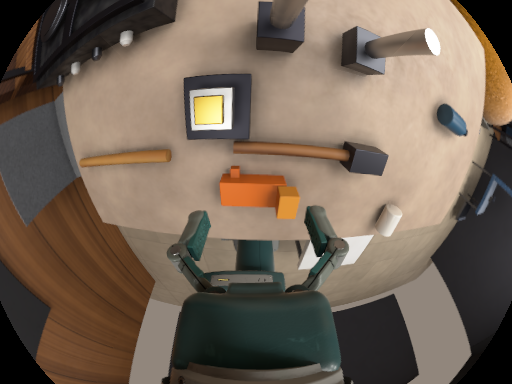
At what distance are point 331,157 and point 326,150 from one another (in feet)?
0.061

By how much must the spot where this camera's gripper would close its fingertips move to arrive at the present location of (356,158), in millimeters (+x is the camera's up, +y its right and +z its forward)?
(86, 204, 175)

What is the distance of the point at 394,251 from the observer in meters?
1.883

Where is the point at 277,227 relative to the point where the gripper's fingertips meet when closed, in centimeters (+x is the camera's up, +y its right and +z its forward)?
(-8.4, 6.1, 35.1)

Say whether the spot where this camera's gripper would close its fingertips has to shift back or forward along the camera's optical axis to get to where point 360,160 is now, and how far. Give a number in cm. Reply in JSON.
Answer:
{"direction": "forward", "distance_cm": 17.7}

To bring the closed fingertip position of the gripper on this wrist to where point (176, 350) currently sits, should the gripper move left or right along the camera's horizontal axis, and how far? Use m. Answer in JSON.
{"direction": "left", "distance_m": 0.026}

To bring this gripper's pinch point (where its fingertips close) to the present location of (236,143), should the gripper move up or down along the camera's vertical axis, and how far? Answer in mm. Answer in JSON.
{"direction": "up", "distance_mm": 109}

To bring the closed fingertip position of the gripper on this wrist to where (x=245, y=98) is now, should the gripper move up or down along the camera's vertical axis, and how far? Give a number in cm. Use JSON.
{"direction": "up", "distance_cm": 17.5}

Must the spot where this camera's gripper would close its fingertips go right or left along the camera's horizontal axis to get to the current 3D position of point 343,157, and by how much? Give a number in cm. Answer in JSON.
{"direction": "right", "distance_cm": 18.2}

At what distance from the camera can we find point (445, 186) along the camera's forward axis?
392 millimetres

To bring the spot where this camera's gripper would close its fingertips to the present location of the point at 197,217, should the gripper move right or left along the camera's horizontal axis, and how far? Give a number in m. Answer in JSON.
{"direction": "left", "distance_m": 0.040}

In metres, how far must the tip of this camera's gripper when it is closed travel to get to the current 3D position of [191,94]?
0.213

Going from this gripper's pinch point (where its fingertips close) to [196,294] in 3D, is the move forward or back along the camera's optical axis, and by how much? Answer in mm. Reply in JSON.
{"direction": "back", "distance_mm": 66}

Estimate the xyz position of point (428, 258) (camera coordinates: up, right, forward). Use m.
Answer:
(-1.705, 4.423, 2.396)

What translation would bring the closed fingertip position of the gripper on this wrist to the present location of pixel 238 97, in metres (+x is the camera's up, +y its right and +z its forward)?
(0.177, -0.030, 0.133)

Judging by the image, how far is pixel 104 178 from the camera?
14.72 inches

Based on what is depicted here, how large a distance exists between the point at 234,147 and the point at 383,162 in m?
0.327

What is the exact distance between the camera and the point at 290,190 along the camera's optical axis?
0.328 meters

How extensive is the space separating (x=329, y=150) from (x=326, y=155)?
0.041 ft

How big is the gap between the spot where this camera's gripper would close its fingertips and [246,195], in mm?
237
